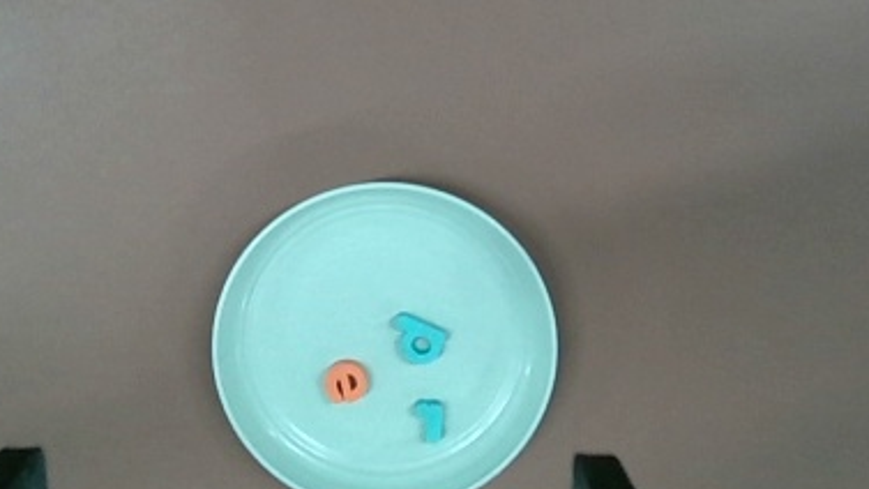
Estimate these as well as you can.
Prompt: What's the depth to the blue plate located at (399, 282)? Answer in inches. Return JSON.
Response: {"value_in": 20.8}

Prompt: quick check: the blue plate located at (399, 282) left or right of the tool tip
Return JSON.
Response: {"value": "right"}

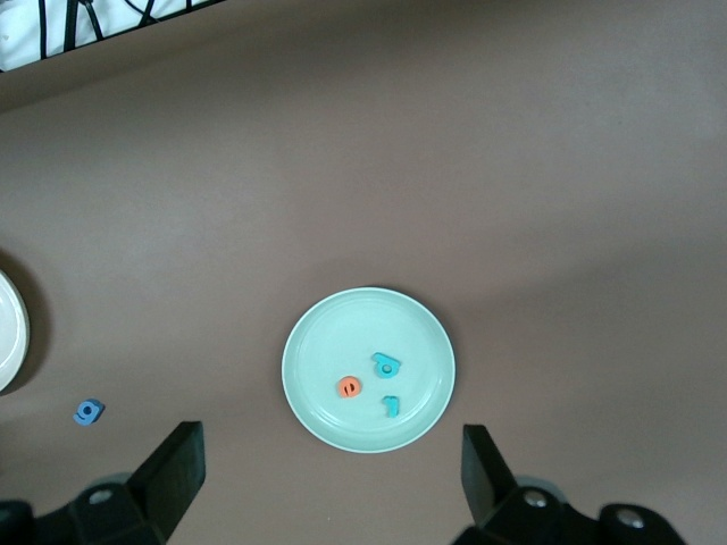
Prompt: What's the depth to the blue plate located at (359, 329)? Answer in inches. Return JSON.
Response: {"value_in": 20.4}

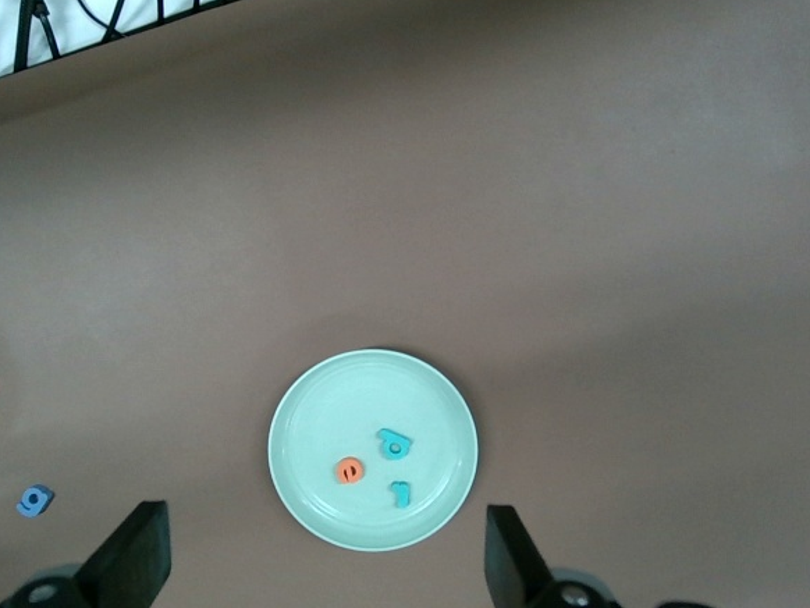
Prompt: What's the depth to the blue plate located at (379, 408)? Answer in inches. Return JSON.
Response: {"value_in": 20.7}

